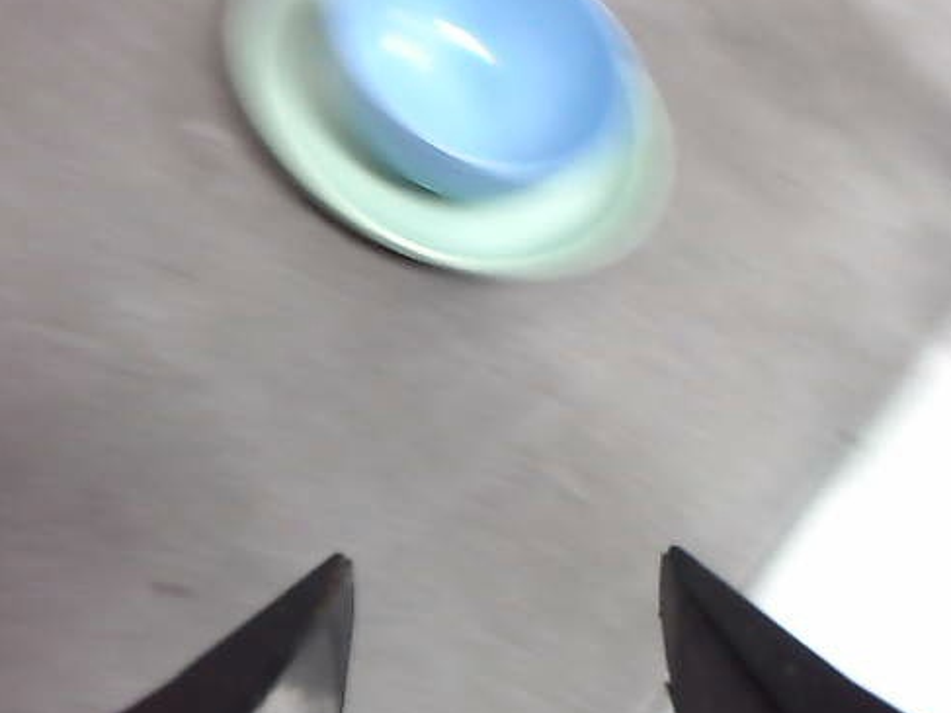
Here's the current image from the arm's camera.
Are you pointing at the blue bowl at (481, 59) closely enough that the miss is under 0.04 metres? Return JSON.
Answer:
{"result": false}
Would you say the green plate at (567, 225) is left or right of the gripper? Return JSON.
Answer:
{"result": "right"}
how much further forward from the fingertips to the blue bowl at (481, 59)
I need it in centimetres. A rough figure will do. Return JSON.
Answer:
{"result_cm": 37}
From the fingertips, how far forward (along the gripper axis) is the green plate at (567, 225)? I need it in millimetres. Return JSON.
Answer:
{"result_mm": 318}
